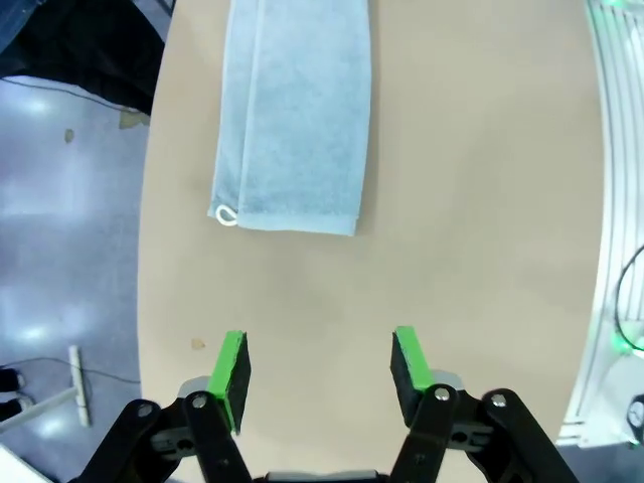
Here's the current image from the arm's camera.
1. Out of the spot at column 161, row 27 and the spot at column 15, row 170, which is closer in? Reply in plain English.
Should be the spot at column 161, row 27.
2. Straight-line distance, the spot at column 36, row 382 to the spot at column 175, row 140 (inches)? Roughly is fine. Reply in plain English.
approx 91 inches
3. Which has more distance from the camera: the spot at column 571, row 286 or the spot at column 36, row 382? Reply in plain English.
The spot at column 36, row 382 is more distant.
